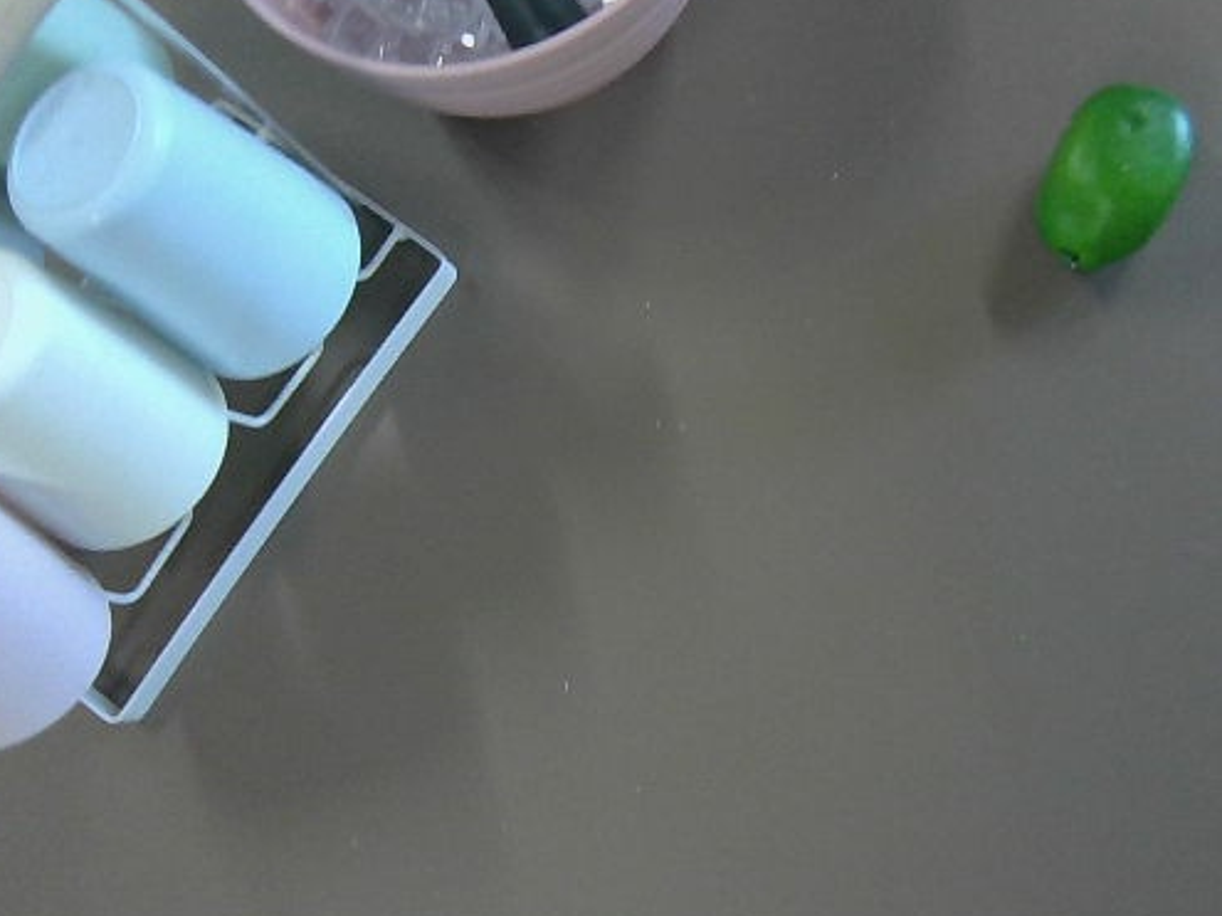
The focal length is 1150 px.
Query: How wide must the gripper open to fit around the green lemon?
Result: 4.6 centimetres.
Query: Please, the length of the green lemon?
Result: 6.9 centimetres.
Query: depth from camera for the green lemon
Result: 41.3 centimetres.
